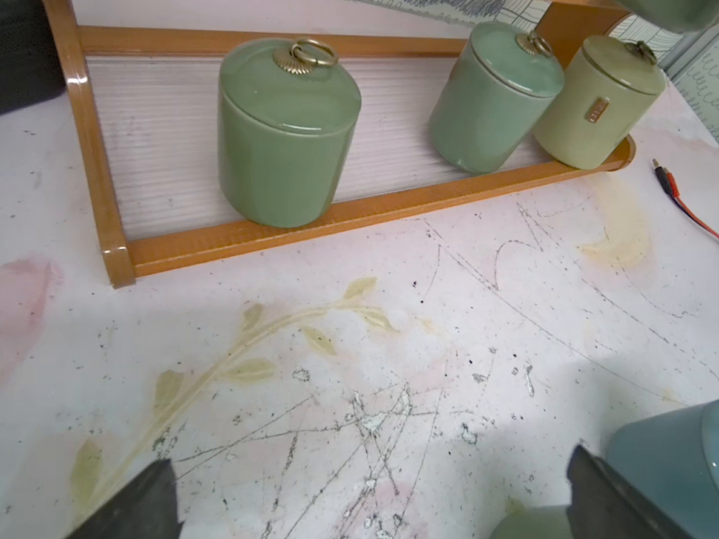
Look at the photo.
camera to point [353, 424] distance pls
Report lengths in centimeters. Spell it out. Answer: twenty-four centimetres
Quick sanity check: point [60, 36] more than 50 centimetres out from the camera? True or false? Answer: false
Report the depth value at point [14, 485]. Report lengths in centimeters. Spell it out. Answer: nineteen centimetres
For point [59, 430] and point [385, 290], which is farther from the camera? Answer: point [385, 290]
